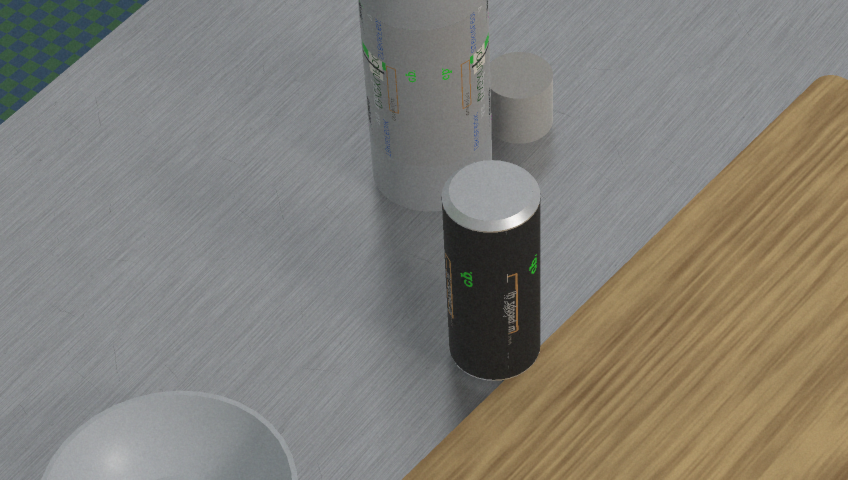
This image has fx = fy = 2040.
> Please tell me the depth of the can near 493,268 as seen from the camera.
1.10m
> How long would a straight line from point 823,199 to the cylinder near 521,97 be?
0.20m
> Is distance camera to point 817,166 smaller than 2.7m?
Yep
